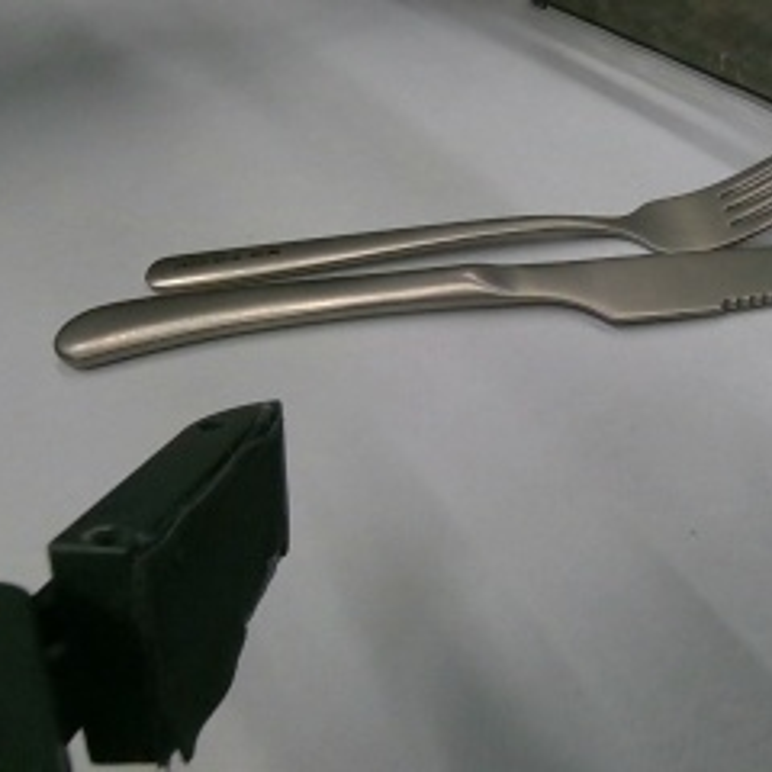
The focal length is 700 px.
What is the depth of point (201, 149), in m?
0.231
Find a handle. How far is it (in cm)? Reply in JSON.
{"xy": [146, 326], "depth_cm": 17.4}
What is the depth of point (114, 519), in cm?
6.7
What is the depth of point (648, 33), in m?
0.235
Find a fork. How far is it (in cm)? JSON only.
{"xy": [709, 217], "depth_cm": 18.1}
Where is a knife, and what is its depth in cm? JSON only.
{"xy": [651, 287], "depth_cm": 16.6}
